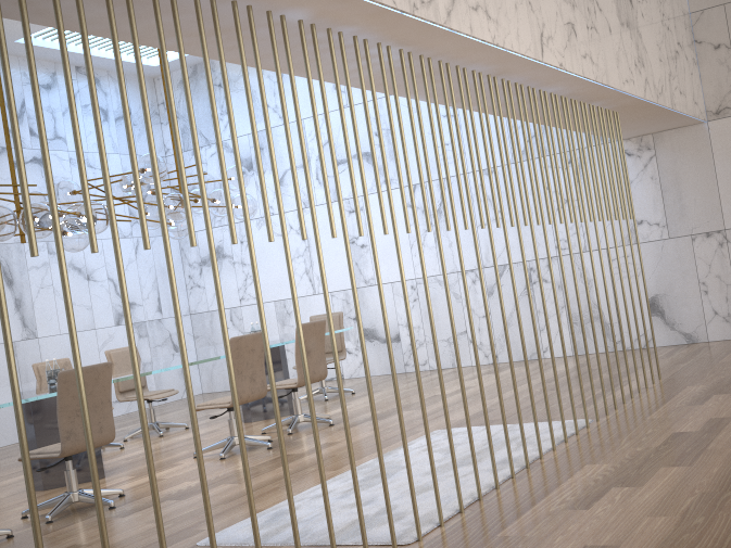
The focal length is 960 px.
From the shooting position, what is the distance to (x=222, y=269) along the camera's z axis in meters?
14.6

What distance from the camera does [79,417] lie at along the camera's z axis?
658 cm

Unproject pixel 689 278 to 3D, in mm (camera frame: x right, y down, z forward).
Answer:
(3754, 51, 11208)

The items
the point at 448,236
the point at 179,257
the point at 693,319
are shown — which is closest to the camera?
the point at 693,319

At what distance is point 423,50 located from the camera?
214 inches

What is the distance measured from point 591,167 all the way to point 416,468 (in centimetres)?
304

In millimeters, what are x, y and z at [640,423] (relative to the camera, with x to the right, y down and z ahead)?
(1905, 1039, 6692)

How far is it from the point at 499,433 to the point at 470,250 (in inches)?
224

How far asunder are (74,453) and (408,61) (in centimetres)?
351

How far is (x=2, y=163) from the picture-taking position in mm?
12331

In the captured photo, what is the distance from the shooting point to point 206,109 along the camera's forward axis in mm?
14577

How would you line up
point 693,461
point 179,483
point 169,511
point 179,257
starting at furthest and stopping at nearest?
1. point 179,257
2. point 179,483
3. point 169,511
4. point 693,461

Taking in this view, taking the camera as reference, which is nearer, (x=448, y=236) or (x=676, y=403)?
(x=676, y=403)

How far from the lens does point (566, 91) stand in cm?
754

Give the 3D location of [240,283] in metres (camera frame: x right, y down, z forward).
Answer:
(-1.88, 0.15, 14.48)

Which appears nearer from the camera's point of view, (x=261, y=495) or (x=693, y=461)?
(x=693, y=461)

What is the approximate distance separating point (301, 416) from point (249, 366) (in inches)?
45.5

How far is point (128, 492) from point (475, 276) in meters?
6.48

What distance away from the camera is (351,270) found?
4363 millimetres

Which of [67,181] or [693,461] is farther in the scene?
[67,181]

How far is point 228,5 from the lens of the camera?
409 centimetres

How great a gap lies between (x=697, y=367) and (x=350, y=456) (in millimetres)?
5928

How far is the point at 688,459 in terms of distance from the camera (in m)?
5.38
